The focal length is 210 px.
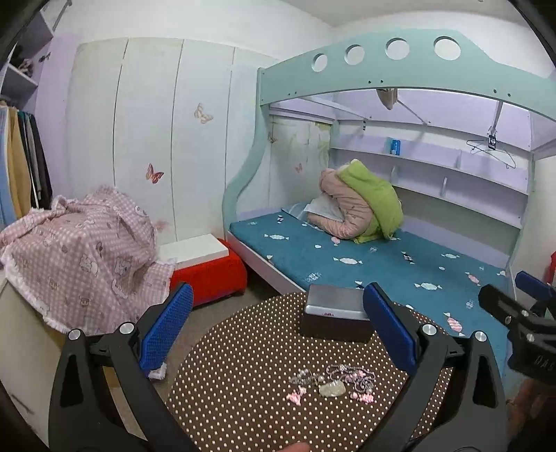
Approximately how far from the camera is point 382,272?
1.065 m

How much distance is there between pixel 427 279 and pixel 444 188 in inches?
28.56

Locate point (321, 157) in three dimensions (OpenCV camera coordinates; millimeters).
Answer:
(433, -653, 2017)

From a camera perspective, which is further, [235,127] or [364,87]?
[235,127]

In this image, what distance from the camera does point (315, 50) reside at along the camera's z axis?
0.897m

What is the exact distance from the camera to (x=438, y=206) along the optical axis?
4.368ft

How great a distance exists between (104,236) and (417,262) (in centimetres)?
163.2

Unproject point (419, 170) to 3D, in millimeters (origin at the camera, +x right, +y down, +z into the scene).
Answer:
(1115, -420, 1382)

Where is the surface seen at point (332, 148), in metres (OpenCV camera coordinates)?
(0.547, -0.752, 2.004)

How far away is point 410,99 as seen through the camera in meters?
1.279

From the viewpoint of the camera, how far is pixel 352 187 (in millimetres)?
1413

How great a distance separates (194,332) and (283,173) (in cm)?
141.0

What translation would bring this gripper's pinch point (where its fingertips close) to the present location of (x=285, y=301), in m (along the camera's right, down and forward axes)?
(0.018, 0.146, 0.343)

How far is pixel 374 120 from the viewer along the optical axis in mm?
1611

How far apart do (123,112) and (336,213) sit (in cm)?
160.6

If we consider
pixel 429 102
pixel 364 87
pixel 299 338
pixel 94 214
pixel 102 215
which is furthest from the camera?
pixel 429 102

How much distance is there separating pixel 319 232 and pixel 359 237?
294 mm

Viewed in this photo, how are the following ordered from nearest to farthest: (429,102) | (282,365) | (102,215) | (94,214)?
(282,365)
(94,214)
(102,215)
(429,102)

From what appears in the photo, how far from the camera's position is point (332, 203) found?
5.092 ft

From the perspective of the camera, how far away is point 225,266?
1.302 m

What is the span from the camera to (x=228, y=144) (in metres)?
1.429

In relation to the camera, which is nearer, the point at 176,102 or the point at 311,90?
the point at 311,90

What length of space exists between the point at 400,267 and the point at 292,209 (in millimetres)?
1043

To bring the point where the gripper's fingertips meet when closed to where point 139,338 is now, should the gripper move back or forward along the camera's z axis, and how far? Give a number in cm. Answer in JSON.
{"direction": "back", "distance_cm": 7.0}

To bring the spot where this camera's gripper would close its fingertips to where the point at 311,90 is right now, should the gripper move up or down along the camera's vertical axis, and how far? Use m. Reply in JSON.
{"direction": "up", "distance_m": 0.777}

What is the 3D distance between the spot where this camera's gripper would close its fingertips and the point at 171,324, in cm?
7.0

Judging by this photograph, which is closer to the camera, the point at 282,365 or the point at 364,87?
the point at 282,365
